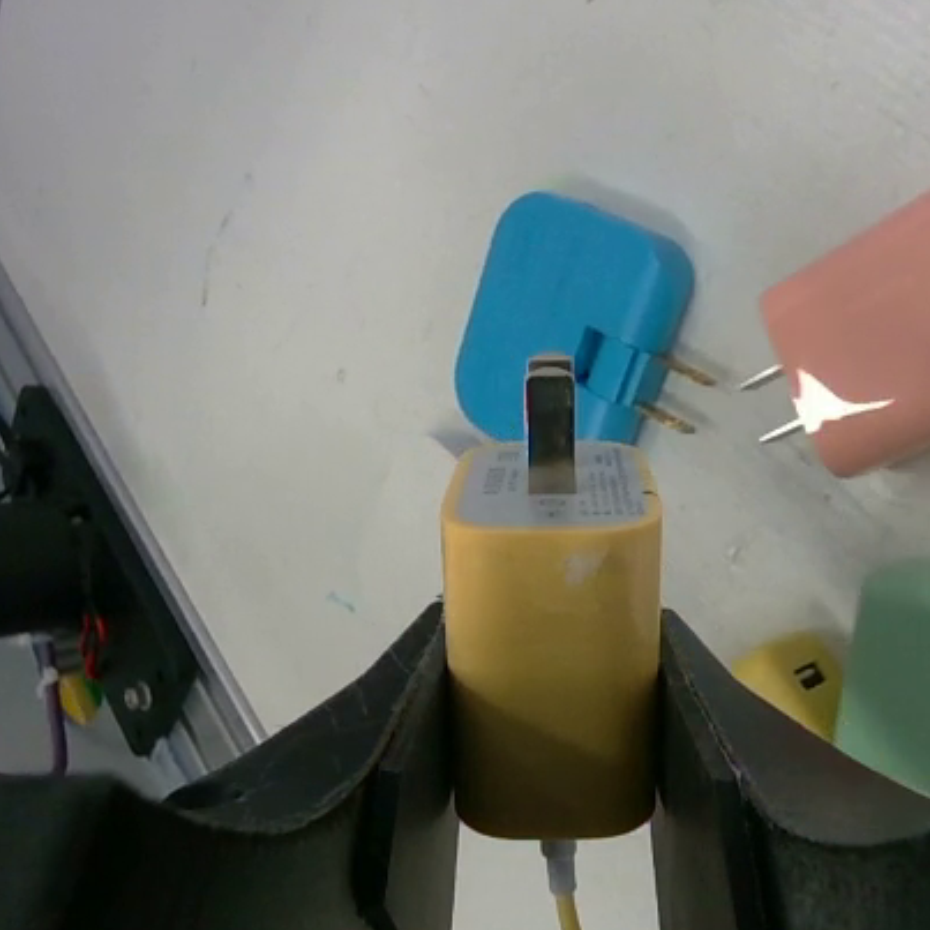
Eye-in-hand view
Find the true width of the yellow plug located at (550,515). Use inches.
About 1.0 inches, judging by the image.

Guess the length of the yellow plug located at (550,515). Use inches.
Roughly 2.4 inches.

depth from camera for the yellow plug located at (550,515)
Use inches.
Around 4.4 inches.

